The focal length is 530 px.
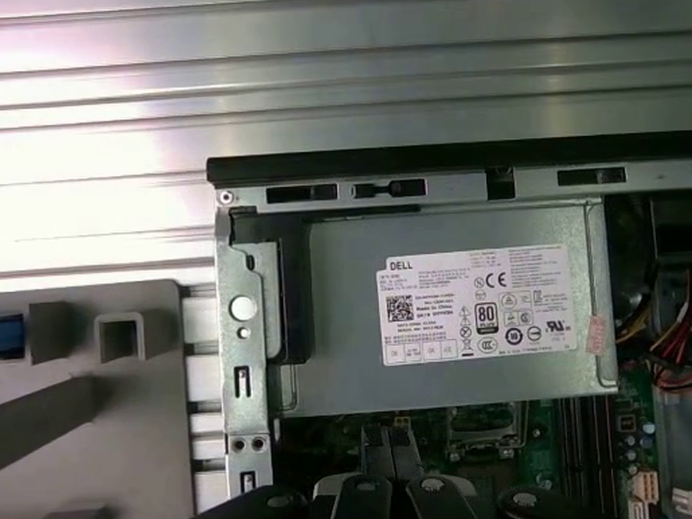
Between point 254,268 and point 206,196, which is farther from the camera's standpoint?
point 206,196

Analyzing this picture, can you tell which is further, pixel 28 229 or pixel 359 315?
pixel 28 229

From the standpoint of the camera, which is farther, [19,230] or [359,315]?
[19,230]

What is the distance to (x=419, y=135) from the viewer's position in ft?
1.23

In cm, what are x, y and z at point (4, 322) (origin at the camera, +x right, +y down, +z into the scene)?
(-20.0, 3.7, 31.5)

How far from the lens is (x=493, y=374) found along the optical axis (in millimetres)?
210

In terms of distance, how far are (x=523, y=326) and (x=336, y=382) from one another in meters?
0.08

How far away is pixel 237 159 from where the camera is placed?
0.20 m

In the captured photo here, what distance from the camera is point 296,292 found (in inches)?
7.93

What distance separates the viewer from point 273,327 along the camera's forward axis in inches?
7.80

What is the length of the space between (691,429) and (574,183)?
26.6 cm

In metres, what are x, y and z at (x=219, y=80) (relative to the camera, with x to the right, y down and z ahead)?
(-0.090, -0.128, 0.376)

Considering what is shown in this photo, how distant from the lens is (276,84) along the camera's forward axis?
1.231 feet

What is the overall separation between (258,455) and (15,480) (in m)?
0.27

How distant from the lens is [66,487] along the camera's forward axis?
364mm

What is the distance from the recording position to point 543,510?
10.3cm

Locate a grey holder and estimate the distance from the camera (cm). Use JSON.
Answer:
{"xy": [78, 401], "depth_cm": 34.8}

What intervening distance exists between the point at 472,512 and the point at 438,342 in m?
0.11
